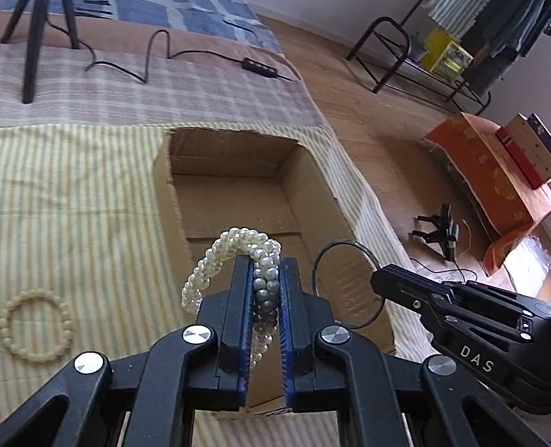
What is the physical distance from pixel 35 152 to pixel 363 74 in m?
1.95

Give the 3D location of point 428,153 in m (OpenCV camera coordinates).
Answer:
(0.806, -0.347, 1.684)

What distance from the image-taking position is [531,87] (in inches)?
88.45

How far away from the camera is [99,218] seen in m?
0.29

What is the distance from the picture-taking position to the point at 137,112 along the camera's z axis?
382 millimetres

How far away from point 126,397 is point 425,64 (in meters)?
2.33

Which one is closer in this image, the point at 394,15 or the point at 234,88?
the point at 234,88

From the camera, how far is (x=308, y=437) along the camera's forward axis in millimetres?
273

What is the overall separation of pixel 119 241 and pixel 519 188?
1.68 metres

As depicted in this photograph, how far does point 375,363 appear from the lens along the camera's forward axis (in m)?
0.07

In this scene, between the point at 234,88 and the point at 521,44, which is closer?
the point at 234,88

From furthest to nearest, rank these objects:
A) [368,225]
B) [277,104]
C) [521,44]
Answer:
[521,44] > [277,104] > [368,225]

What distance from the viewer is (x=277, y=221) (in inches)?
15.25

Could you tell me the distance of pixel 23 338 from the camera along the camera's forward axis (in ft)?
0.65

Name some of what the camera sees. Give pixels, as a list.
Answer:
- white multi-strand pearl necklace (217, 261)
- pale cream beaded bracelet (37, 324)

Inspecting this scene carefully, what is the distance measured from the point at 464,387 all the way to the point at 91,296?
26.5 centimetres

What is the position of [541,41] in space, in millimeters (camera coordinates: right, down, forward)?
(2349, -1462, 2041)

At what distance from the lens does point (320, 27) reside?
1.87m
